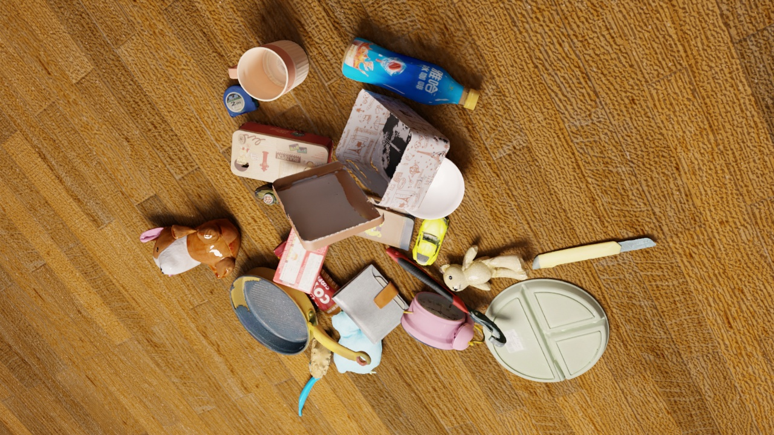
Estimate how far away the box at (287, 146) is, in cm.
98.5
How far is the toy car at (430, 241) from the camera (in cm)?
100.7
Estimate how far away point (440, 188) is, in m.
0.908
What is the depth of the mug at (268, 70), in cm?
90.0
